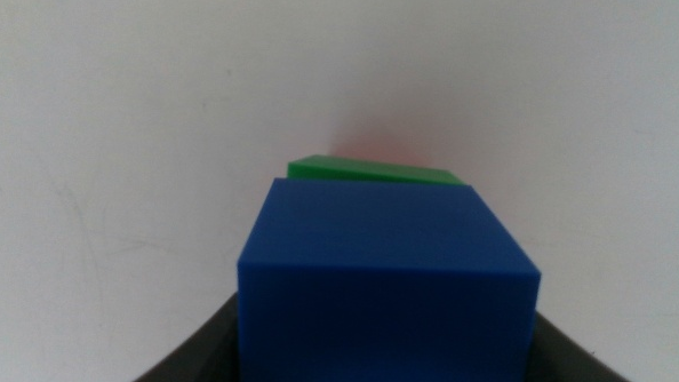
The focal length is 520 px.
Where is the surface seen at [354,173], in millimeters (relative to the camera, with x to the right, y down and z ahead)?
(5, -6, 183)

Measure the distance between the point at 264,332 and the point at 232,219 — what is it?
15.6 cm

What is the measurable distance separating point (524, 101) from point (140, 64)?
0.173 m

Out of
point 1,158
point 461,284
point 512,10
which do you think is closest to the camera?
point 461,284

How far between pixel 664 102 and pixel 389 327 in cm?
19.7

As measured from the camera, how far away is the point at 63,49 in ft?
0.780

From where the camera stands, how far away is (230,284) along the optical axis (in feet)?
0.817

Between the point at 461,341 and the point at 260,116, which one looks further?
the point at 260,116

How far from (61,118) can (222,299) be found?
0.370 feet

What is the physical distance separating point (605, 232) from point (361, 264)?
0.185 metres

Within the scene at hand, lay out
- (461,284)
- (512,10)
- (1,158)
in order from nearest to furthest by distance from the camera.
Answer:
(461,284)
(512,10)
(1,158)

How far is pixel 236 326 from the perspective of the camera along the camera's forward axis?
0.098m

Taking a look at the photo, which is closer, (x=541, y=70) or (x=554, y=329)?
(x=554, y=329)

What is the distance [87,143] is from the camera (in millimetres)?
243

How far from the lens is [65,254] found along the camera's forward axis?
0.253 meters

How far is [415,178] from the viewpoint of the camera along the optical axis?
0.621 ft

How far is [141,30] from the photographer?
234mm

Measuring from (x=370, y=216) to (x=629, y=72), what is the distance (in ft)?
0.556

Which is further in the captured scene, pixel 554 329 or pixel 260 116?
pixel 260 116

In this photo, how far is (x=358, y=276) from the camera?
0.092 m

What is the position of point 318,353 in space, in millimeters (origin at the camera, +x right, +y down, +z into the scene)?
(-4, 30, 95)

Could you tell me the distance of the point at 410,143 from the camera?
23.6 cm

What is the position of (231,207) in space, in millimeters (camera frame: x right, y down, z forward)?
(-51, 8, 243)
